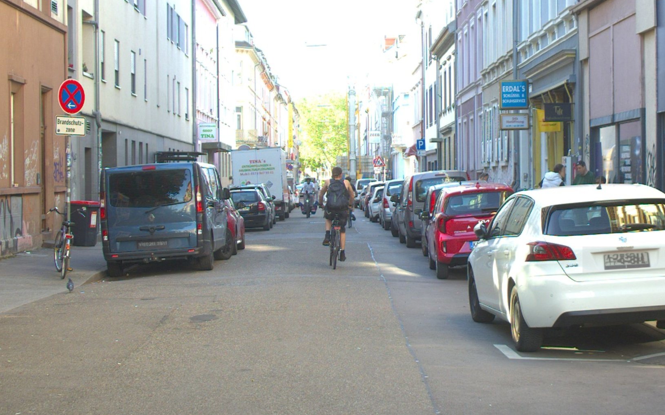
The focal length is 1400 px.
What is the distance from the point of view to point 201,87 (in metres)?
63.6

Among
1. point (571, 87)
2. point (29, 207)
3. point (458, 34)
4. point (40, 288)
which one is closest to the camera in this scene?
point (40, 288)

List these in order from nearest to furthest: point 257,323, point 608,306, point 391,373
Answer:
point 391,373, point 608,306, point 257,323

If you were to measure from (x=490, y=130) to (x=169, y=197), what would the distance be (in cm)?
2934

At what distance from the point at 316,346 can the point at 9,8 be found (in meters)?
16.0

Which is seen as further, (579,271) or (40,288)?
(40,288)

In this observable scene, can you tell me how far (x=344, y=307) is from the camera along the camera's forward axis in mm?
16541

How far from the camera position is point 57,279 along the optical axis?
866 inches

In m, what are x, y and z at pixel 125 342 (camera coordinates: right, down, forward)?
(-1.94, 1.26, 13.20)

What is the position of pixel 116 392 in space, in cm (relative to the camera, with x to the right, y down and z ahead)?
(-157, 133, 1019)

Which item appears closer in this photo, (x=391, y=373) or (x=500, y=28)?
(x=391, y=373)

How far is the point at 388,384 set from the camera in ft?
34.5

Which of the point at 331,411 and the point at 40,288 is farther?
the point at 40,288

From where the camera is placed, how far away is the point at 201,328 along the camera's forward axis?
14.3m

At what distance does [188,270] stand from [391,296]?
6.60m

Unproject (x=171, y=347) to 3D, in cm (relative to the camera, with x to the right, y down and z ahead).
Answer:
(-146, 127, 1278)

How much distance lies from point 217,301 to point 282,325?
10.1 ft

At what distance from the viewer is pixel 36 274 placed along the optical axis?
22.8 meters

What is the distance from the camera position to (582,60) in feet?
102

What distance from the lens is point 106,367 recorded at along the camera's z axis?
11420 millimetres

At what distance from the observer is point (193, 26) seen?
60.3 m

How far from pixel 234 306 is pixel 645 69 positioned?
11.0 m

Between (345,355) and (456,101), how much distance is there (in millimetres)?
57309
